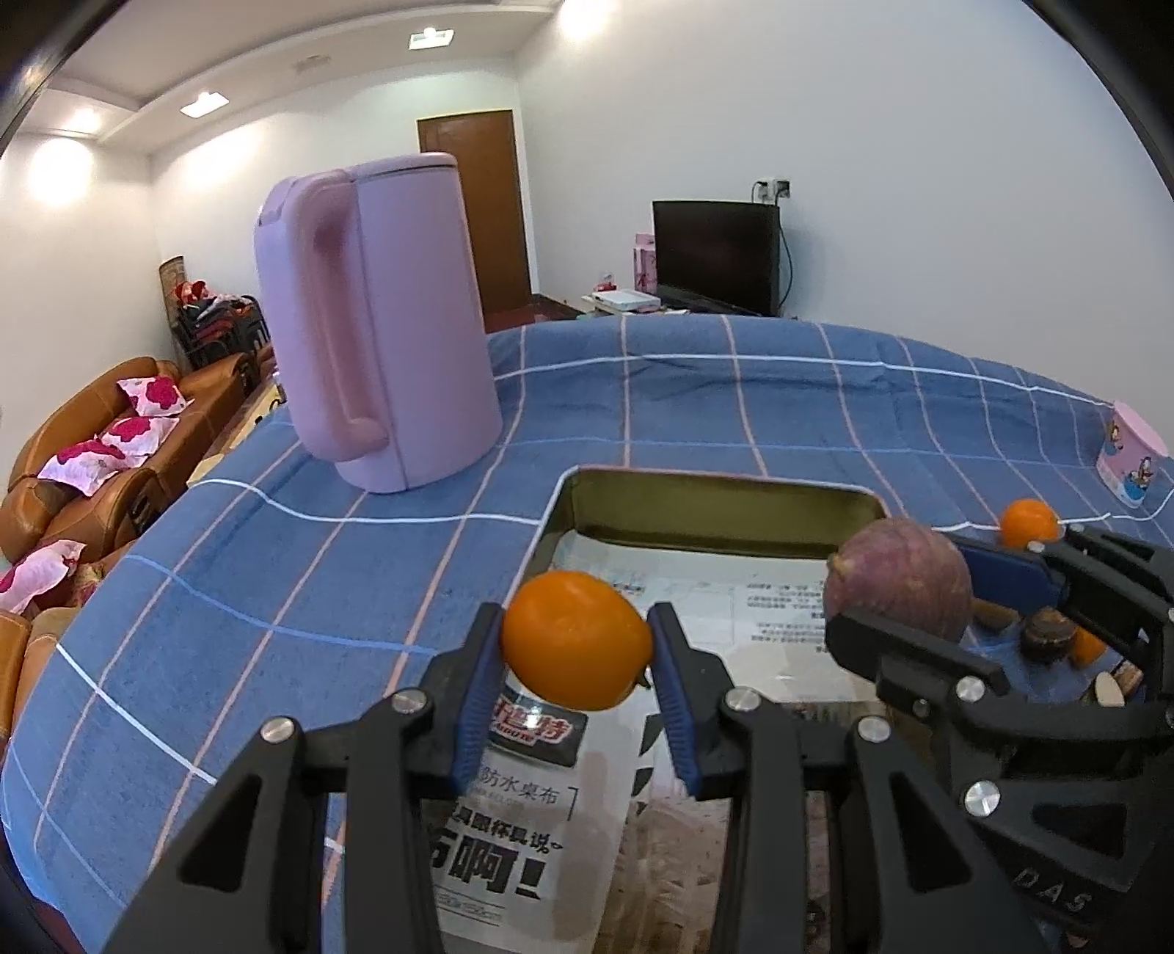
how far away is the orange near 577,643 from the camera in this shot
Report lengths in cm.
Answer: ~9.9 centimeters
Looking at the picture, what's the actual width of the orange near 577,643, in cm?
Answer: ~3.6 centimeters
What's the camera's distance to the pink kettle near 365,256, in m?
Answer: ~0.201 meters
